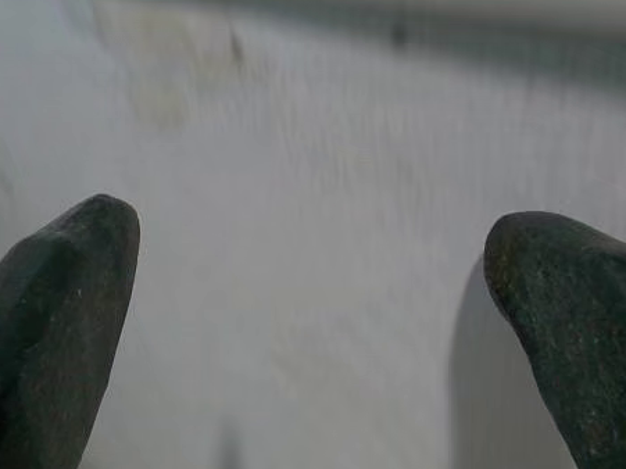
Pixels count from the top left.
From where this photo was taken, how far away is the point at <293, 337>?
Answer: about 7.2 inches
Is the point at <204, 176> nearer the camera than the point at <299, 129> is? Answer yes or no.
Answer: no
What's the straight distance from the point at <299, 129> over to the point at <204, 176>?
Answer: about 2.1 inches
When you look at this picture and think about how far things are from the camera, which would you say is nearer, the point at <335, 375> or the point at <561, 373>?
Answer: the point at <561, 373>
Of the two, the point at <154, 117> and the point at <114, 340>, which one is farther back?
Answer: the point at <154, 117>
